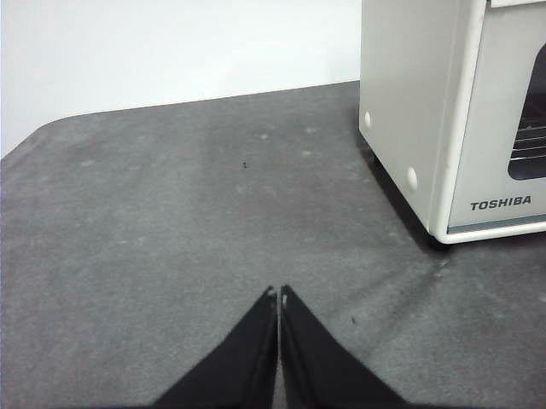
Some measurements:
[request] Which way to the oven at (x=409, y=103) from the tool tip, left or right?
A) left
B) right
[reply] B
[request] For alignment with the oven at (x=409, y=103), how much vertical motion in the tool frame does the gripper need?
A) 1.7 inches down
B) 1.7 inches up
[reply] B
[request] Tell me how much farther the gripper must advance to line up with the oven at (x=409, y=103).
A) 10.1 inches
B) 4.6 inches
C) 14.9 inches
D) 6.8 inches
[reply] D
